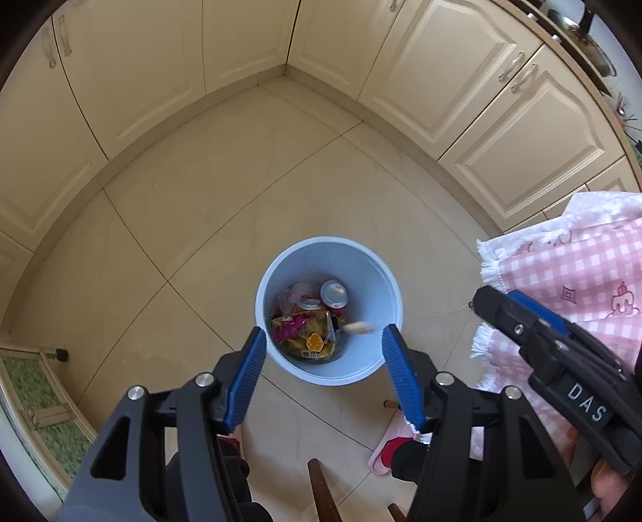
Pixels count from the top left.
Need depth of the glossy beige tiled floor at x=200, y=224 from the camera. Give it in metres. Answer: 0.636 m
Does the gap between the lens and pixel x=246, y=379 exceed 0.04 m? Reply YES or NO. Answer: YES
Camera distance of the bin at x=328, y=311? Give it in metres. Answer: 0.521 m
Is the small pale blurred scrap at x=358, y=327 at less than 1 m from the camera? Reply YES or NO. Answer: YES
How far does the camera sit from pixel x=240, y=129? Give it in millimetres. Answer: 767 mm
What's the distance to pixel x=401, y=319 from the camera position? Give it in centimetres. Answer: 40.5 cm
